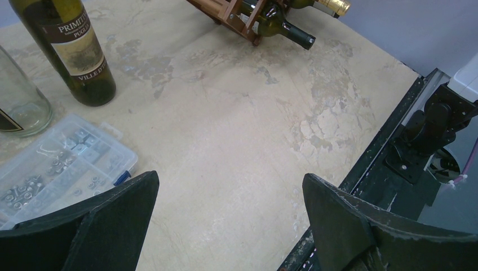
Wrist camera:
1. Q: distance between the label at (70,36) and the rack at (223,11) in centimeters?
21.8 centimetres.
2. Would the label at (70,36) make it through a 3 centimetres-wide passage? (yes/no)
No.
3. Figure out whether the rack or the wine bottle at (274,25) is nearer the camera.
The rack.
4. What's the depth of the label at (70,36) in this frame in centimeters?
31.8 centimetres.
